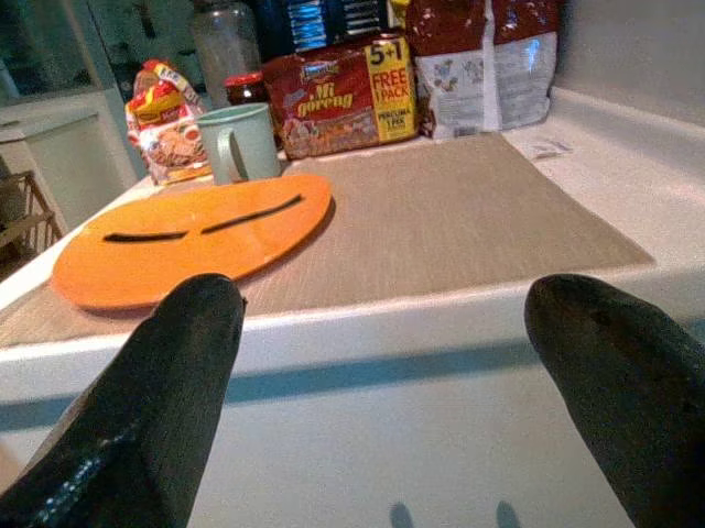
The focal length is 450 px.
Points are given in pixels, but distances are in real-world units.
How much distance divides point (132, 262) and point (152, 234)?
58mm

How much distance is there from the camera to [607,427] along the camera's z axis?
74 millimetres

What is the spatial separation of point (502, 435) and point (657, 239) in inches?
6.34

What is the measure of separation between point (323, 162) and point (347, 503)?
36.2 centimetres

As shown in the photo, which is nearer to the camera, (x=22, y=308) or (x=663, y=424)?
(x=663, y=424)

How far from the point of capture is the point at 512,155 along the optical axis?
439 millimetres

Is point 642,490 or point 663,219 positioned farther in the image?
point 663,219

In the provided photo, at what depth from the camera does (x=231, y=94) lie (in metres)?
0.600

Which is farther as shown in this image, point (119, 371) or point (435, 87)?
point (435, 87)

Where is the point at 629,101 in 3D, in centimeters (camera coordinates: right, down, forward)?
(26.0, -14.6, 41.1)

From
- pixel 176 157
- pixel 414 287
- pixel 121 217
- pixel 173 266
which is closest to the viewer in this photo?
pixel 414 287

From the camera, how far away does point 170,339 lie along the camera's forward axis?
0.071 m

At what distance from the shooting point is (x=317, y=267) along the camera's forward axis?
0.994 ft

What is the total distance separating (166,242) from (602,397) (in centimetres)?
36.4

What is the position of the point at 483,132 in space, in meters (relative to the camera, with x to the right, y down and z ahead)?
(0.157, -0.150, 0.527)

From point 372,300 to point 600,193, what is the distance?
0.207 metres

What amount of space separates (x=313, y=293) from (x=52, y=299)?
0.197 metres

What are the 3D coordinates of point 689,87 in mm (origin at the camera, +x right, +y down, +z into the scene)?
(256, -130, 334)

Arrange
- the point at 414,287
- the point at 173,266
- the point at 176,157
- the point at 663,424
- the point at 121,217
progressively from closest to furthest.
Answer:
the point at 663,424 → the point at 414,287 → the point at 173,266 → the point at 121,217 → the point at 176,157

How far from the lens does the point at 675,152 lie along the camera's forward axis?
339 mm

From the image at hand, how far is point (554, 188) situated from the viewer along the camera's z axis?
0.355m

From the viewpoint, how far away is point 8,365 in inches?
10.22

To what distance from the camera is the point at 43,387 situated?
0.872 feet
